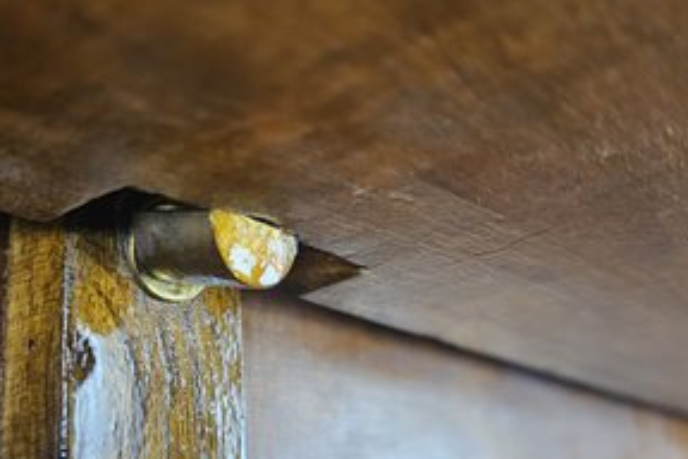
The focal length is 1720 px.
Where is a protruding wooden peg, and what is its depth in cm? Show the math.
Position in the image: (204, 249)
Endpoints: (123, 247), (295, 254)
Size in the image = √((295 − 123)² + (254 − 247)²) = 172 px
Actual size ≈ 1.6 cm
Distance from the camera = focal length × actual size ÷ size in the image = 1720 × 1.6 ÷ 172 = 16.0 cm
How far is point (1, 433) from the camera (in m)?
0.157
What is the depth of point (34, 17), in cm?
12.5
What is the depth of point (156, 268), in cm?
16.2
